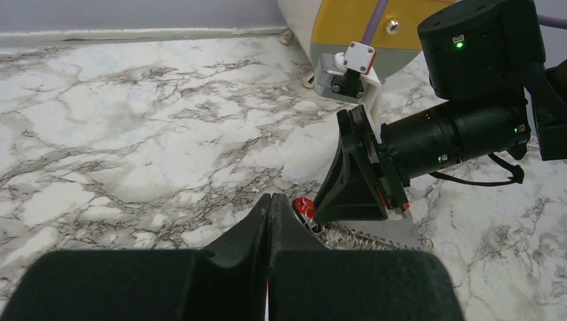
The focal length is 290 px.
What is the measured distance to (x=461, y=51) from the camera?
203 mm

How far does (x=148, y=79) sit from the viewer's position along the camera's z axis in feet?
1.342

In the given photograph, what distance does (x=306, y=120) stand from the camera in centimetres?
45.0

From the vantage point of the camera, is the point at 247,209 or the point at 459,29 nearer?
the point at 459,29

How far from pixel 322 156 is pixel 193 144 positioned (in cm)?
17.7

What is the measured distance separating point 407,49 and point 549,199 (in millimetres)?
368

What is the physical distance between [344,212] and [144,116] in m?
0.276

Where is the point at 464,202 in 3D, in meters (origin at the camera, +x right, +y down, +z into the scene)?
(0.274, 0.060, 0.442)

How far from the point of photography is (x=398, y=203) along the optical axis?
0.276 m

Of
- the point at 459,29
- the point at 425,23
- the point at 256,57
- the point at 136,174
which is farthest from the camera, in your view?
the point at 256,57

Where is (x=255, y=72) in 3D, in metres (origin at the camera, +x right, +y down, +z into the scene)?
(-0.052, -0.153, 0.483)

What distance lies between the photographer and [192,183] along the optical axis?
0.335 metres

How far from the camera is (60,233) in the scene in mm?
267

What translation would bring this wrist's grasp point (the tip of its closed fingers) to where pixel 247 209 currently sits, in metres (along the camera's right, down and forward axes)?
(-0.038, 0.034, 0.186)

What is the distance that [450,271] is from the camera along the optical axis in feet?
1.186

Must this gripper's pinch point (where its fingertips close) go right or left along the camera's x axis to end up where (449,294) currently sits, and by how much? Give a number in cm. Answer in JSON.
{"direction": "right", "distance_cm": 2.5}

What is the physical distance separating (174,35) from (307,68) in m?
0.235

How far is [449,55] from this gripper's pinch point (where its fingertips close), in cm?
16.9

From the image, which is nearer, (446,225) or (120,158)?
(120,158)

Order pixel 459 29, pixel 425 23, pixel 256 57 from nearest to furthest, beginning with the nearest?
pixel 459 29, pixel 425 23, pixel 256 57

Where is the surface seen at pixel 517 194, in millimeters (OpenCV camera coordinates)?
(396, 51, 490)

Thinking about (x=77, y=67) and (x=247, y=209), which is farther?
(x=77, y=67)

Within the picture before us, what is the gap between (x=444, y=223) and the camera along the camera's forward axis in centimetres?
40.6

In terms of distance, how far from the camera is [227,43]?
511 mm

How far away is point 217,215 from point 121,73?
0.253 m

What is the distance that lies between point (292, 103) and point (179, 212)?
24.8cm

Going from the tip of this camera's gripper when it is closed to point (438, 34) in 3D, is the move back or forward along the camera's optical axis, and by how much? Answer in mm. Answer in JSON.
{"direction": "forward", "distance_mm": 54}
